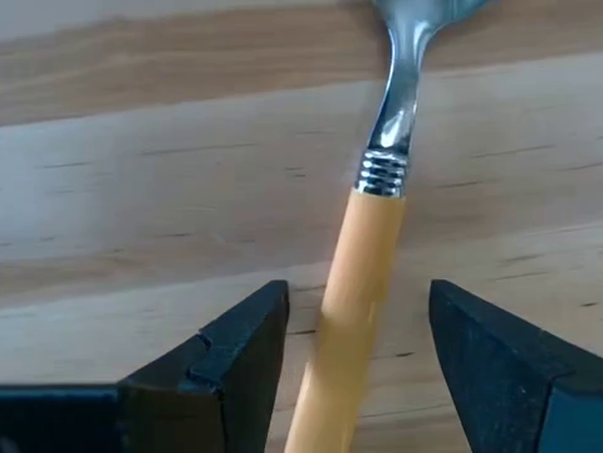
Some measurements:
Q: How far into the scene is the surface at (277, 429), counting from the camera?
A) 7.0 cm B) 3.9 cm C) 12.3 cm D) 2.2 cm
A: C) 12.3 cm
Q: From where this photo was taken, how far away is the surface at (474, 301)?
A) 5.6 cm B) 8.9 cm
A: B) 8.9 cm
Q: How far does the camera sit from the surface at (596, 224)?
A) 10.6 cm B) 17.4 cm C) 28.5 cm D) 46.8 cm
A: A) 10.6 cm
Q: camera to the surface at (589, 164) distance pls
A) 16.6 cm B) 10.0 cm
A: B) 10.0 cm
Q: In three-dimensional space, how far apart are the surface at (474, 301) and the surface at (224, 151)?
A) 14.1 cm B) 6.6 cm
A: B) 6.6 cm
Q: i need the depth for the surface at (534, 130)
A) 9.7 cm B) 6.9 cm
A: A) 9.7 cm
Q: What's the camera depth reading for the surface at (417, 279)?
A) 5.7 cm B) 10.9 cm
A: B) 10.9 cm
Q: Let me check the distance from the surface at (277, 429) to the surface at (596, 224).
A) 10.9 cm B) 6.7 cm C) 2.5 cm D) 4.1 cm
A: A) 10.9 cm
